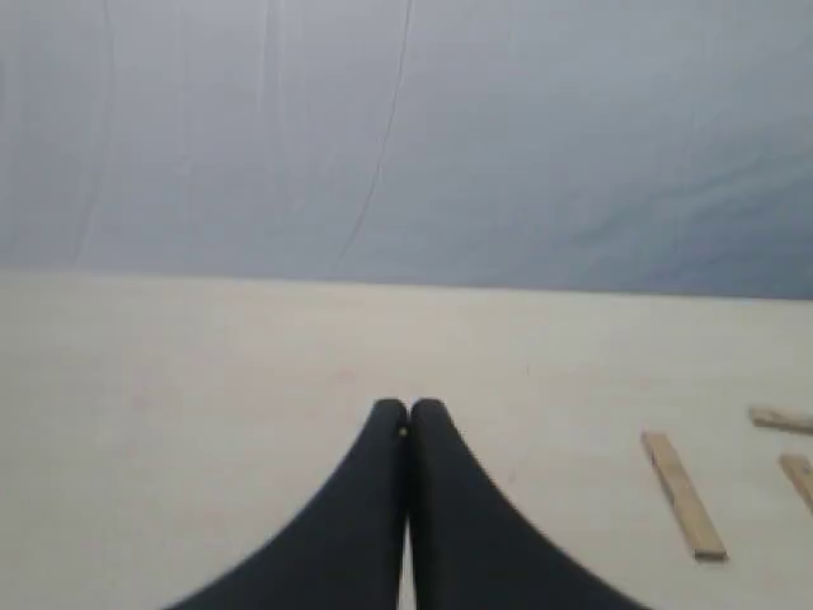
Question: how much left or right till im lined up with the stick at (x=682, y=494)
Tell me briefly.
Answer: Approximately 7.4in to the right.

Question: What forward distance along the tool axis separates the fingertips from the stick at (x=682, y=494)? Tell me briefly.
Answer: Something like 9.8in.

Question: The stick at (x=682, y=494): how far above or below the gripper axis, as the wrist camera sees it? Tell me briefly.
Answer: Roughly 8.6in down.

